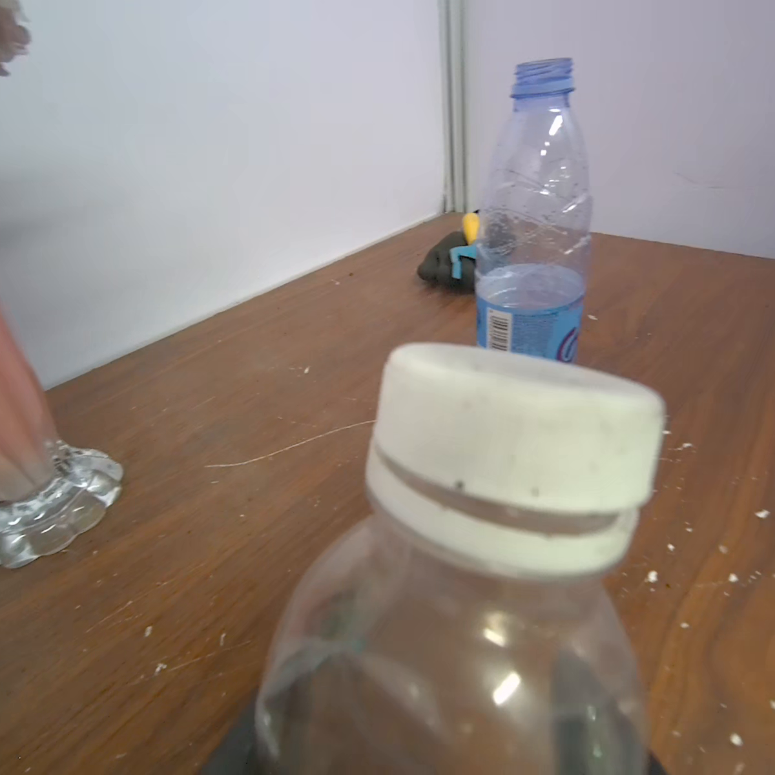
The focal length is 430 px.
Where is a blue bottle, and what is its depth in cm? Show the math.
Position in the image: (537, 203)
Edge pixels: (483, 203), (591, 212)
Size in the image = sqrt((591 - 483)^2 + (212 - 203)^2) = 108 px
Physical size ≈ 6.1 cm
Distance = focal length * physical size / size in the image = 430 * 6.1 / 108 = 24.3 cm
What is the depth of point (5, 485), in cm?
25.3
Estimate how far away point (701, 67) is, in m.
0.48
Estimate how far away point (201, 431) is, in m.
0.35
